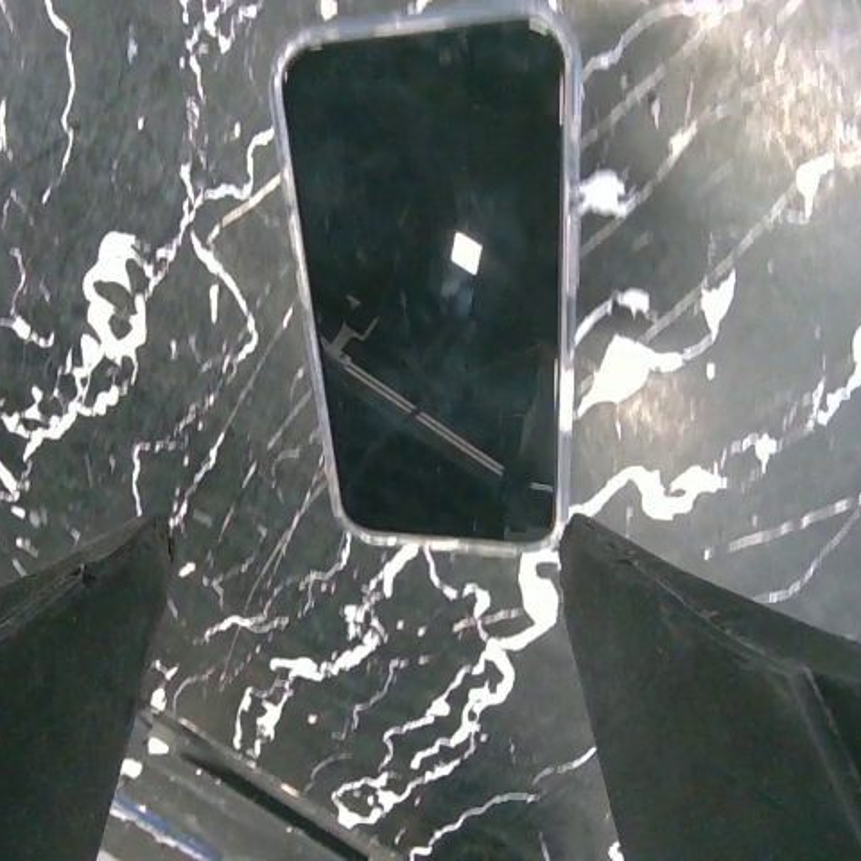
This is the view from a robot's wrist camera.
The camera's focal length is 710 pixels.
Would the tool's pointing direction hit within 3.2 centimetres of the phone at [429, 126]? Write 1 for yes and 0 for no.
0
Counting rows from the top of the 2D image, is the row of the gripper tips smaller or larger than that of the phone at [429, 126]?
larger
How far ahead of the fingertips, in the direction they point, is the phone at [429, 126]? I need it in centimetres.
about 8.6 centimetres
